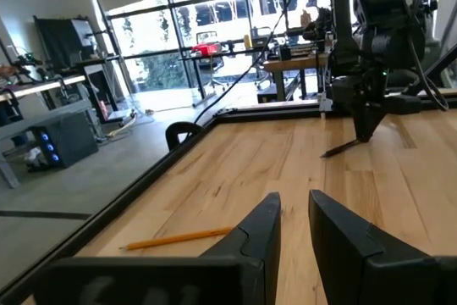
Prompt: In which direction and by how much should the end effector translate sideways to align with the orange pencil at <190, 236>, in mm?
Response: 113 mm to the left

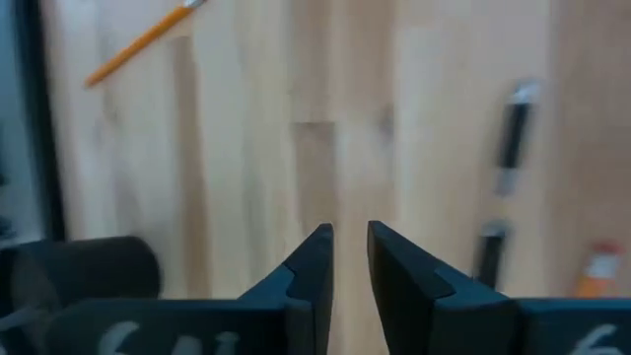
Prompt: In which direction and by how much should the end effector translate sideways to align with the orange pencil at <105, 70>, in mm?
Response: 231 mm to the left

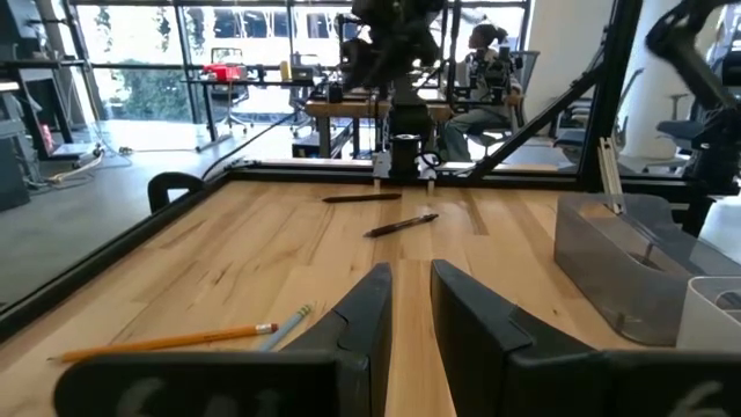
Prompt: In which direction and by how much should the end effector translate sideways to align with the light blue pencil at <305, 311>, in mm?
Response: 82 mm to the left

